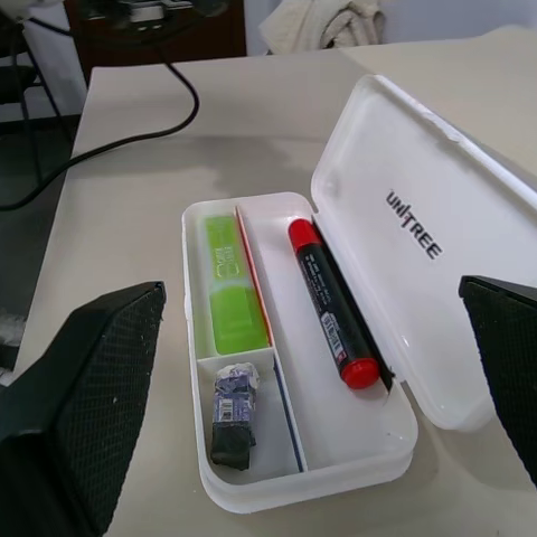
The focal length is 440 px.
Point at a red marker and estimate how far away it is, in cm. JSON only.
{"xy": [331, 305], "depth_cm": 22.3}
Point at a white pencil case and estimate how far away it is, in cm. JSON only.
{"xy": [417, 239], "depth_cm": 20.6}
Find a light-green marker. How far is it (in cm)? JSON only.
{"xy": [229, 281], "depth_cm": 23.9}
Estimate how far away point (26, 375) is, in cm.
6.1
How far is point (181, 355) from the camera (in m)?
0.233
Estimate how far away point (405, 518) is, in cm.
16.7
